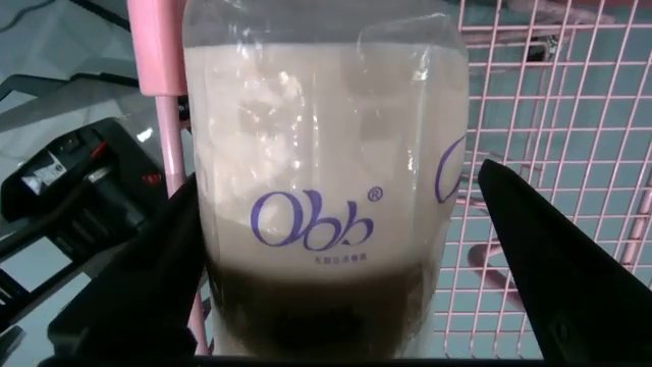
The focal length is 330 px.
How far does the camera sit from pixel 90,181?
0.668 metres
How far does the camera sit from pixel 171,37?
0.117 metres
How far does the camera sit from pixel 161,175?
0.650 metres
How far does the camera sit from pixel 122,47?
0.760 metres
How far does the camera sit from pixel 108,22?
0.742 metres
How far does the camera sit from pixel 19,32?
0.775 metres
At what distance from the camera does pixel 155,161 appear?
0.642 metres
